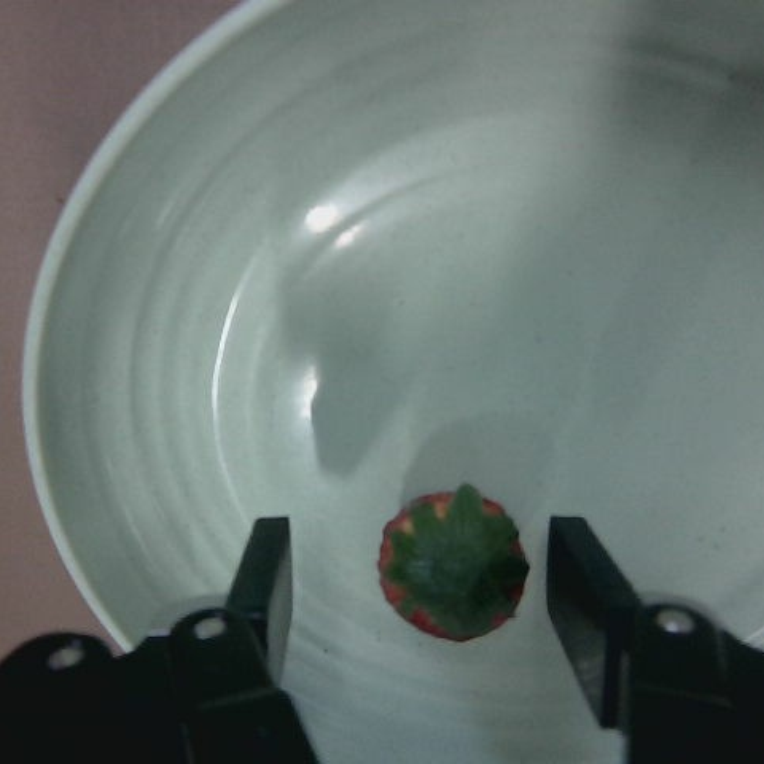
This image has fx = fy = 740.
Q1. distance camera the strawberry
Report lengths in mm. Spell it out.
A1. One hundred forty-nine millimetres

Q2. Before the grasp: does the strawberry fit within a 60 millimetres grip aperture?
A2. Yes

